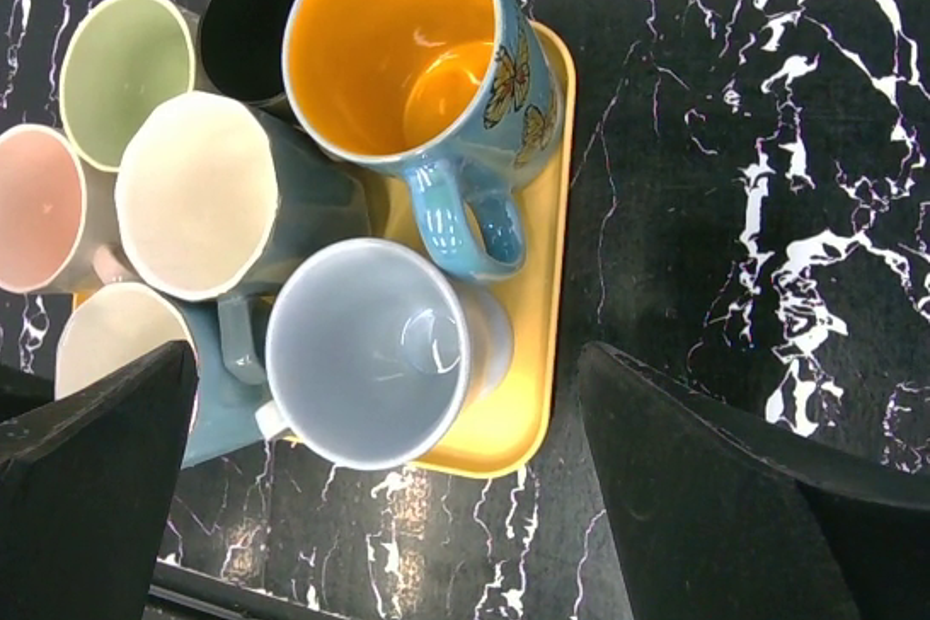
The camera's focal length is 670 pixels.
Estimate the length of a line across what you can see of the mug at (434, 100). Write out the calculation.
True span: about 7.4 cm
Opposite edges: (366, 168), (522, 14)
Apparent span = sqrt((522 - 366)^2 + (168 - 14)^2) = 219 px
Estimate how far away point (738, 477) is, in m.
0.080
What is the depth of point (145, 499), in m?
0.120
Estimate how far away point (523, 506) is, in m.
0.320
